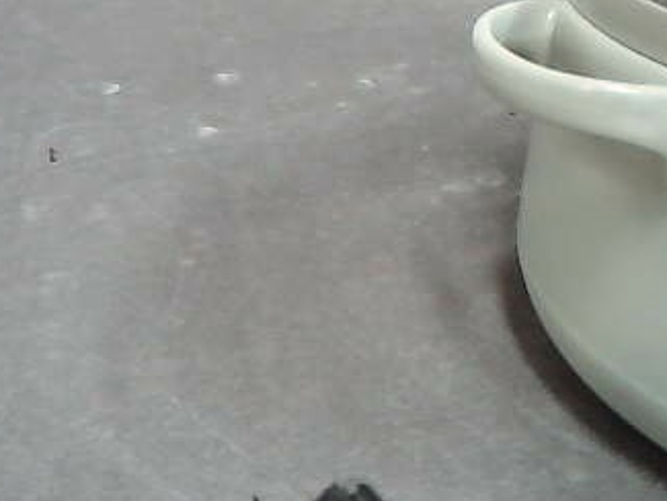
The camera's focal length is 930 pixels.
Less than 10 centimetres from the camera: is that where the point at 567,76 is?
[A] Yes
[B] No
[B]
I wonder if the point at 505,393 is further away from the camera than the point at 304,136.
[A] No
[B] Yes
[A]
How far does the camera sit from the point at 524,391?
[A] 30.6 centimetres
[B] 56.3 centimetres
[A]
How far is the point at 530,107 from where the picture was taken?
[A] 41.8 centimetres
[B] 21.5 centimetres
[C] 11.1 centimetres
[D] 81.2 centimetres
[B]
How far away does the point at 93,329 sit from the point where this was shot?
[A] 16.6 centimetres
[B] 34.2 centimetres
[B]
